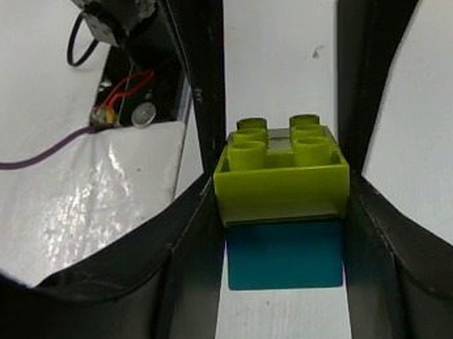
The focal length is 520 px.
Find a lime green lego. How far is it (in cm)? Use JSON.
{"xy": [286, 174], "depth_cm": 11.9}
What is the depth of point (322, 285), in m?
0.135
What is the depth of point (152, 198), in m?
0.510
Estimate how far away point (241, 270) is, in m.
0.132
